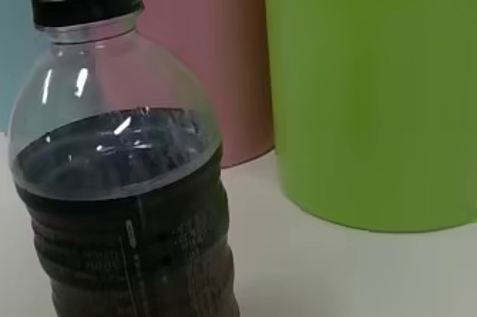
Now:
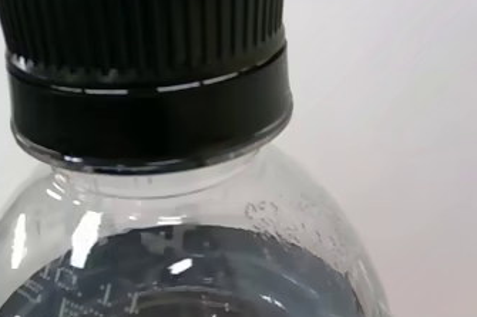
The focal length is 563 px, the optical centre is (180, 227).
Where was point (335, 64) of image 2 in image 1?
out of view
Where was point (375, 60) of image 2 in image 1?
out of view
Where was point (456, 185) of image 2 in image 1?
out of view
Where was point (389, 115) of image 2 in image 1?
out of view
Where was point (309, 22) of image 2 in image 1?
out of view
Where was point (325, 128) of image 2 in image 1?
out of view
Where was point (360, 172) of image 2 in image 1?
out of view
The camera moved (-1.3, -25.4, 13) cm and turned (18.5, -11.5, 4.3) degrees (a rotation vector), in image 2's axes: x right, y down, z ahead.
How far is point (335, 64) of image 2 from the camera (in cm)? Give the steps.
Same point in image 1: out of view, so can't triangulate
Depth by eye ≈ 31.4 cm
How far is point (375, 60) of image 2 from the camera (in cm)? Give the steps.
Same point in image 1: out of view, so can't triangulate
Depth by eye ≈ 29.8 cm
